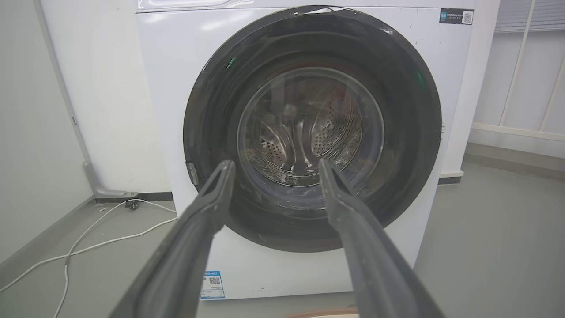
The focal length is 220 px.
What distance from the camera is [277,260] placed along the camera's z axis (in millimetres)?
558

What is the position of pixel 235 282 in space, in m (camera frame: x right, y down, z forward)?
(-0.120, 0.349, 0.582)

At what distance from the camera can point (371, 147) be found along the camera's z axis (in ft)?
1.59

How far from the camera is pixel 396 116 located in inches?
16.14

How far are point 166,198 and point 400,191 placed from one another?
1107 millimetres

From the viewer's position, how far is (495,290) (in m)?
0.61

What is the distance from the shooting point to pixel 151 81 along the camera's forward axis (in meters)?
0.39

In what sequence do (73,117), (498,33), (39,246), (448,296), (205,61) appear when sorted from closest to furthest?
(205,61)
(448,296)
(39,246)
(73,117)
(498,33)

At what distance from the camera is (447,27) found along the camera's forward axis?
0.38m

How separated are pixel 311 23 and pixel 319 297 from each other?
2.244 ft

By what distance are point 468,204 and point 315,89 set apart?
1.07 m

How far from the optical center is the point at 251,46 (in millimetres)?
353

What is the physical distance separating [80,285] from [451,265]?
49.18 inches

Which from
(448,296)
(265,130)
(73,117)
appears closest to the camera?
(265,130)

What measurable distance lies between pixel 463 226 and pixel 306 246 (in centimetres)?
80.3

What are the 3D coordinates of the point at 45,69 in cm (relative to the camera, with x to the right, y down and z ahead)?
(-93.8, -33.5, 82.3)

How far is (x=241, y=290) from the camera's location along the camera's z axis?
59.5cm

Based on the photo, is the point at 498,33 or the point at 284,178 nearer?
the point at 284,178

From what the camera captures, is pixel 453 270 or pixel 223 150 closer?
pixel 223 150

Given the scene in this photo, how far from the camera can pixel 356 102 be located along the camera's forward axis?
44.7 centimetres

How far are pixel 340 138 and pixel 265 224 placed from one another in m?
0.26

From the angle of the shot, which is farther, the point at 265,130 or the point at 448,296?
the point at 448,296

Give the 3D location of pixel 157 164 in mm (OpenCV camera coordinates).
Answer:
(-607, 54, 1073)
